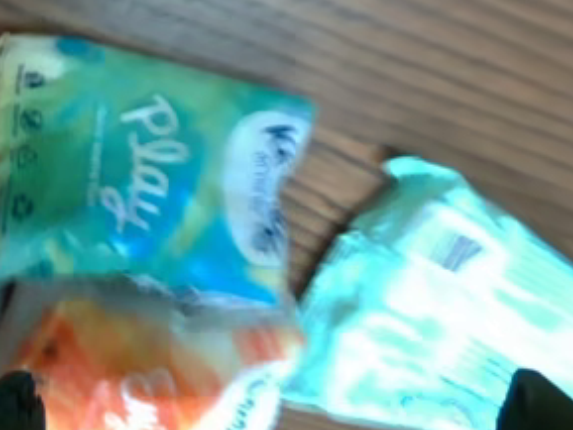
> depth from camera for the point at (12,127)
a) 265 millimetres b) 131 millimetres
b)
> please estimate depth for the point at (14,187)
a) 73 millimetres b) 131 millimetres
b)
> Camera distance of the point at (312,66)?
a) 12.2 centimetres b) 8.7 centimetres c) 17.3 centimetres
c)
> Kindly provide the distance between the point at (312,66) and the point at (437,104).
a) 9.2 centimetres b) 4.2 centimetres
b)
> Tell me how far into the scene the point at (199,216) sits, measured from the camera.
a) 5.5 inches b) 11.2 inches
a)
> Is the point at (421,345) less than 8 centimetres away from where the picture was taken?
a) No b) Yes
a)
